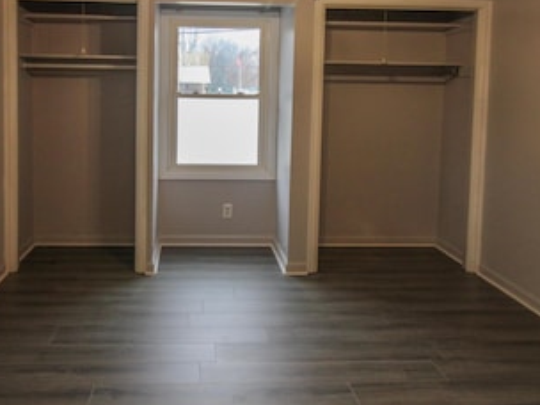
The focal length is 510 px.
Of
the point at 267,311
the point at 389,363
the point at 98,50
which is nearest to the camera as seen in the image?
the point at 389,363

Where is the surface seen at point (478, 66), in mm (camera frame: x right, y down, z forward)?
(1575, -1061, 4053)

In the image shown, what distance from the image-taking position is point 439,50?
4646 mm

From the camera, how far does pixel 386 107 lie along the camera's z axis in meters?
4.68

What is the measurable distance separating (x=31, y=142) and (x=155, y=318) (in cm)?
202

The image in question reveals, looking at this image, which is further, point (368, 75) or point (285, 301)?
point (368, 75)

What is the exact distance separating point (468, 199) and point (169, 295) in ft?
8.11

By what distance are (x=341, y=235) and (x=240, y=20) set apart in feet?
7.02

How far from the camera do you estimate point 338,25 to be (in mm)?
4317

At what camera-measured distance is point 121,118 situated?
14.0 ft

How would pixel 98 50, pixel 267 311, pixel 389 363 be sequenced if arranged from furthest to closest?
pixel 98 50 → pixel 267 311 → pixel 389 363

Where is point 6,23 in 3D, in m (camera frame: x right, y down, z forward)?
(-1.91, -1.29, 3.37)

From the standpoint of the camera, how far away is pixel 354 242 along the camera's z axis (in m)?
4.91

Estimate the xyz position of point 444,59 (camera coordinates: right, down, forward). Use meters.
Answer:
(1.53, -1.29, 4.65)

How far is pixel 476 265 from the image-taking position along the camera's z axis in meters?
4.37

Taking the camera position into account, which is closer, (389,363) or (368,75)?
(389,363)

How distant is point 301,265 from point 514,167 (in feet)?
5.46

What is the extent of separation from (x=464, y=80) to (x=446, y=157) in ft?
2.33

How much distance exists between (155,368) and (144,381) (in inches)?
4.7

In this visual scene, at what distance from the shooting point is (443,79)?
183 inches

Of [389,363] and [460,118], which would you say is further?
[460,118]

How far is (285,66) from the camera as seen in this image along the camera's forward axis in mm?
4114

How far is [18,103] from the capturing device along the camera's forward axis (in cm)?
363
